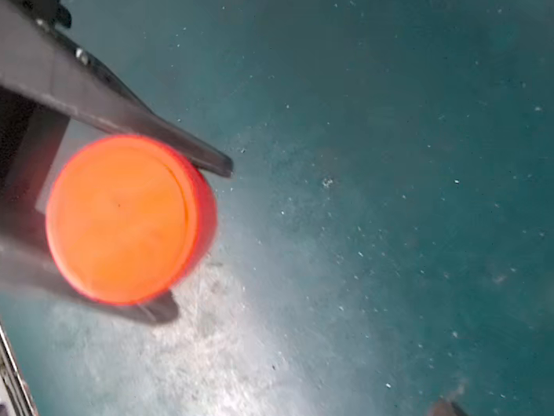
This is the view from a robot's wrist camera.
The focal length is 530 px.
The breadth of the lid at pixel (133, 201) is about 1.3 in.
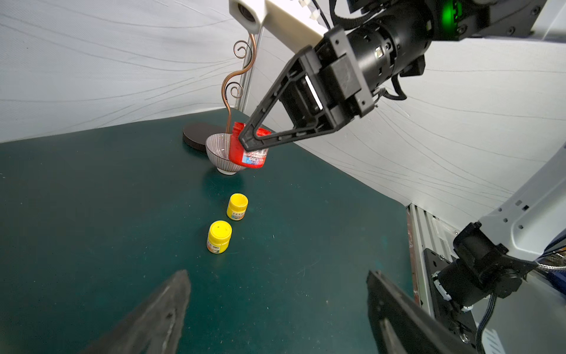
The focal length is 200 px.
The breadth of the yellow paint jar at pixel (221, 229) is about 1.3 in.
